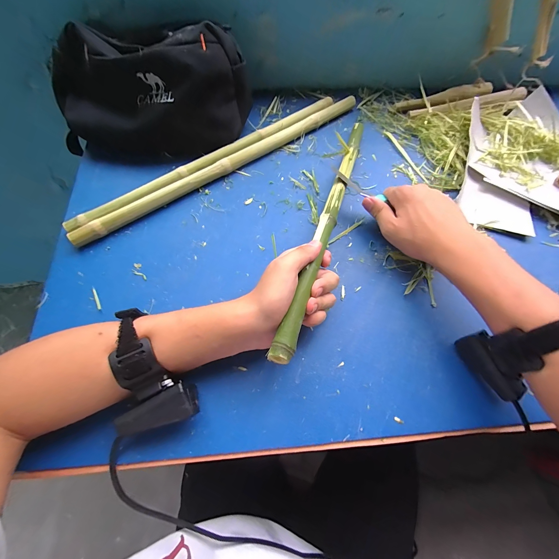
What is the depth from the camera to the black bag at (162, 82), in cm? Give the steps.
Edge pixels: (53, 92), (251, 92)
Physical size across the view ≈ 29.7 cm
Apparent size = 251 - 53 = 198 px
Focal length ≈ 260 px
Distance = focal length · physical size / apparent size = 260 · 29.7 / 198 = 39.0 cm
